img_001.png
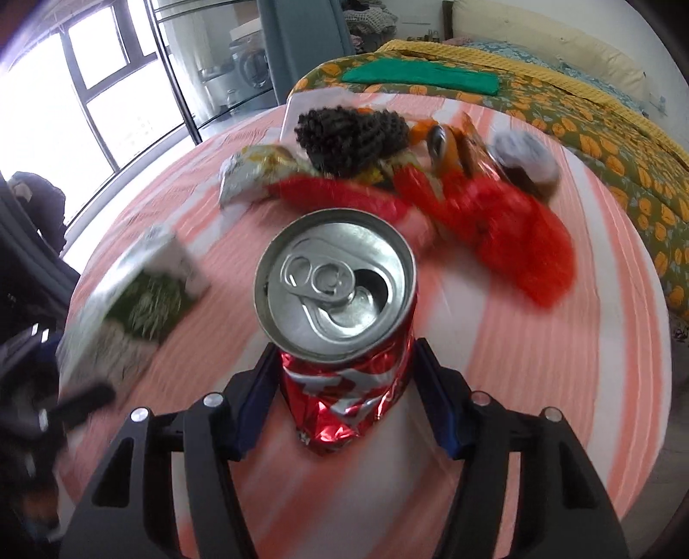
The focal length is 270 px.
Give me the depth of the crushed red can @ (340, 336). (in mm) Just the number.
77

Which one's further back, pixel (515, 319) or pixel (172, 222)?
pixel (172, 222)

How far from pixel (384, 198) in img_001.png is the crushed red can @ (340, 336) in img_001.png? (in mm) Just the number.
97

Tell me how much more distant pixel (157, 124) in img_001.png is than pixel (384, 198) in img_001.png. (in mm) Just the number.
1811

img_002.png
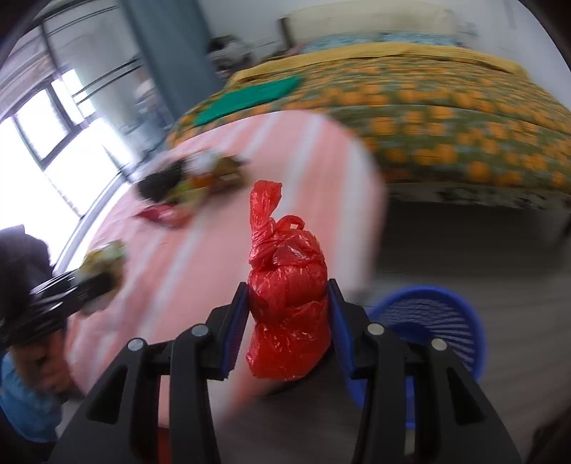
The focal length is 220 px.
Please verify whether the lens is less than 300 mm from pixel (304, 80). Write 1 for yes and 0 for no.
0

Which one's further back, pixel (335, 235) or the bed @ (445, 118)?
bed @ (445, 118)

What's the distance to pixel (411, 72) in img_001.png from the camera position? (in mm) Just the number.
447

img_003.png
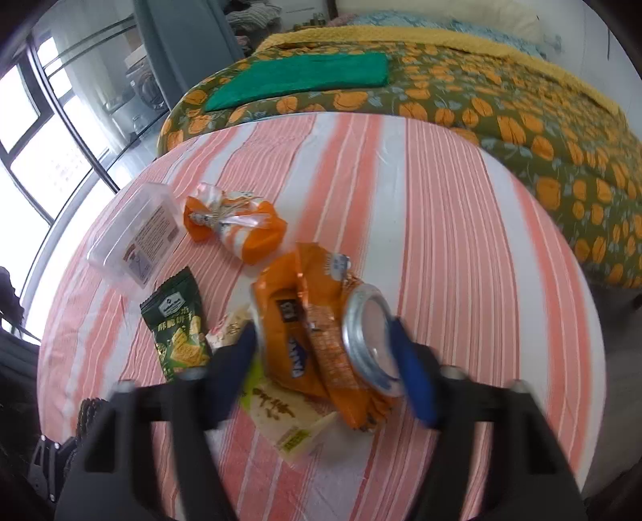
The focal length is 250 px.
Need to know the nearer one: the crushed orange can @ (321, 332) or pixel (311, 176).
crushed orange can @ (321, 332)

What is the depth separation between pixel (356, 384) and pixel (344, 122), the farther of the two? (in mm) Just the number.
163

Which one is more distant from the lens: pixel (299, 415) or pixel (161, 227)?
pixel (161, 227)

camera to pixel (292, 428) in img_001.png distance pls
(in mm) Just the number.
105

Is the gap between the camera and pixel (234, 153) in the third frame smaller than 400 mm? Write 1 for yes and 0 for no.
1

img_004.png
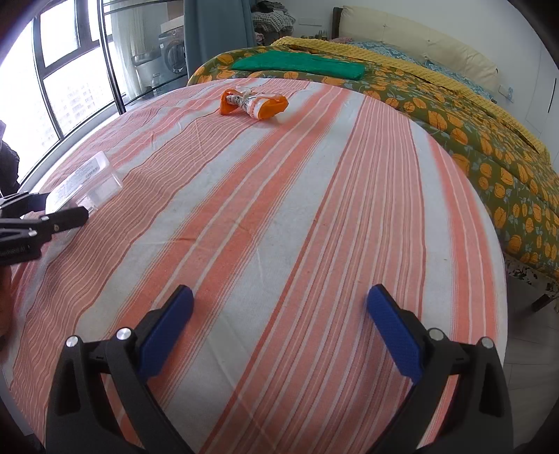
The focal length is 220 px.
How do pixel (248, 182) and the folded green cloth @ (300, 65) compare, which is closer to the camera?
pixel (248, 182)

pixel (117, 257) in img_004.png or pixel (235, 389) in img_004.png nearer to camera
pixel (235, 389) in img_004.png

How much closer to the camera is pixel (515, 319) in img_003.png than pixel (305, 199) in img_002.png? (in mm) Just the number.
124

